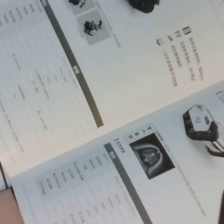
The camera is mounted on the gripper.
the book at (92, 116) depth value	0.40 m.
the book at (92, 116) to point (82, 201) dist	0.09 m.
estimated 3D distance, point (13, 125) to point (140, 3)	0.20 m.
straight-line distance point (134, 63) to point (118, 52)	0.02 m.
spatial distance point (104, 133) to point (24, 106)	0.09 m.
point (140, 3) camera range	0.43 m.
